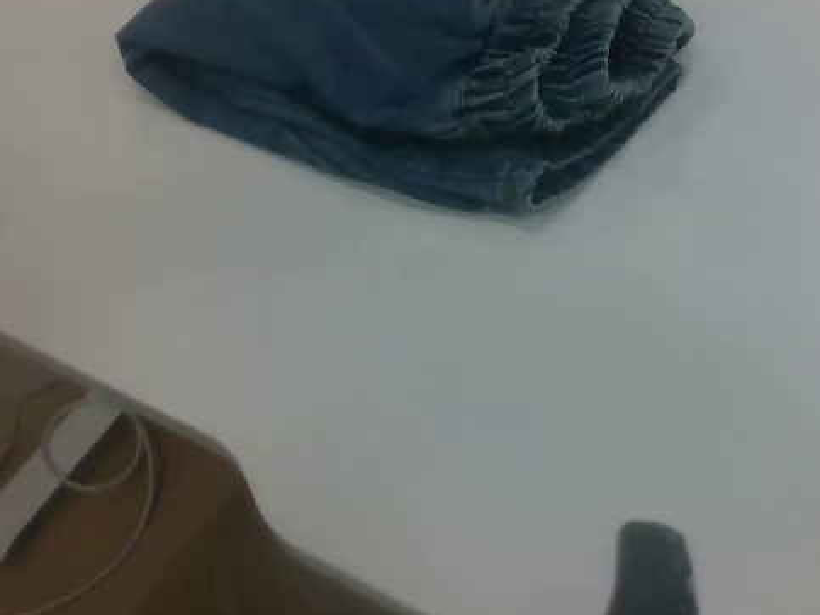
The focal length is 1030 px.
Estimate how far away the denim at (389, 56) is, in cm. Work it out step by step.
Real size ≈ 28.4 cm
Edge pixels: (123, 56), (673, 56)
Apparent size = 673 - 123 = 550 px
Depth = focal length * real size / apparent size = 1030 * 28.4 / 550 = 53.2 cm
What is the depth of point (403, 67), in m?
0.499
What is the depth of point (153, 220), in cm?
51.1
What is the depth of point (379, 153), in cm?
50.1
